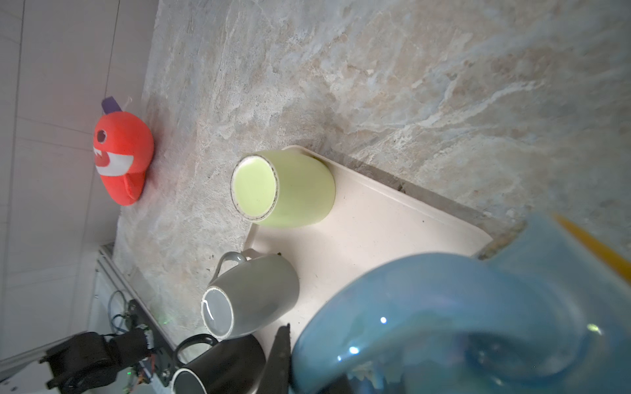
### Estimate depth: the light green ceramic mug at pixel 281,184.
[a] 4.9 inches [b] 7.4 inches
b

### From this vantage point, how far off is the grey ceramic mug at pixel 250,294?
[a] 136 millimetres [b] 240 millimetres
b

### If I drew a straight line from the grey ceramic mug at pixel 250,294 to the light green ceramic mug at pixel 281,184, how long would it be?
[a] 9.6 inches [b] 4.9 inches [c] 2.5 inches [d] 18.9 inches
b

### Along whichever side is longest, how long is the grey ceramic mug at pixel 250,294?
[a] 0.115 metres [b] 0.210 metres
a

